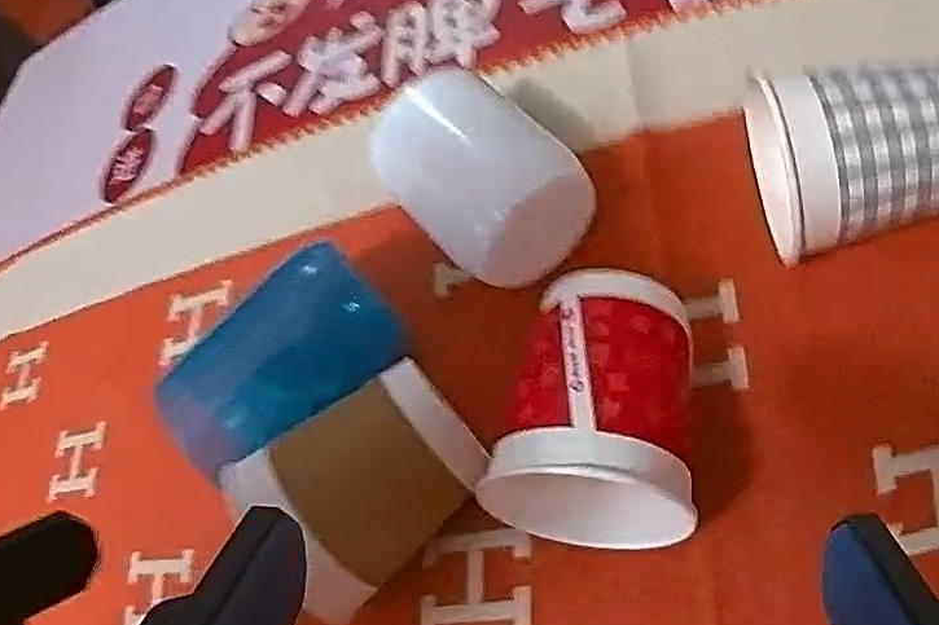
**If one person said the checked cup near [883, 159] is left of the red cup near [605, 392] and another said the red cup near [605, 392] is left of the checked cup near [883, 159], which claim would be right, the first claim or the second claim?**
The second claim.

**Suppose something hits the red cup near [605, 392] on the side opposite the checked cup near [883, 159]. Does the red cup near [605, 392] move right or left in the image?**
Right.

